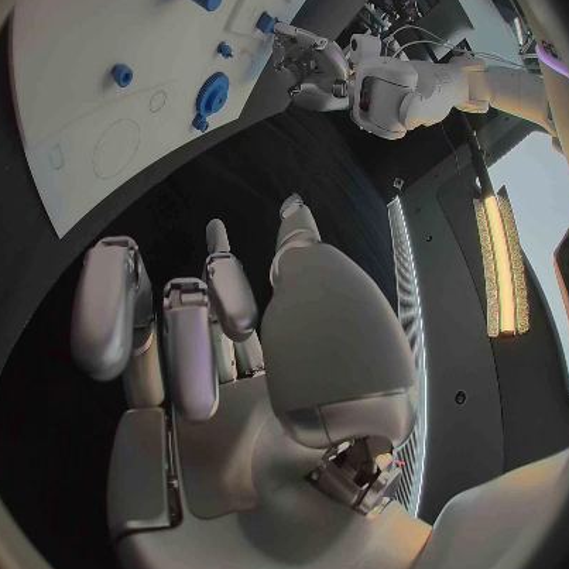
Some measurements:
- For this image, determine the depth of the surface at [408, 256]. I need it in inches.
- The surface at [408, 256] sits about 67.3 in away.
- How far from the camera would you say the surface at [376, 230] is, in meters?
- The depth is 1.724 m.
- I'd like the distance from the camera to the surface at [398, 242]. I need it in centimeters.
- Roughly 192.7 cm from the viewpoint.
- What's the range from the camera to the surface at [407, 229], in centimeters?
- I'd say 187.0 cm.
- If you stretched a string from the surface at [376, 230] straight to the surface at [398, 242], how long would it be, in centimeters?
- roughly 44.7 cm
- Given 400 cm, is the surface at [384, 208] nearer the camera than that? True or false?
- true
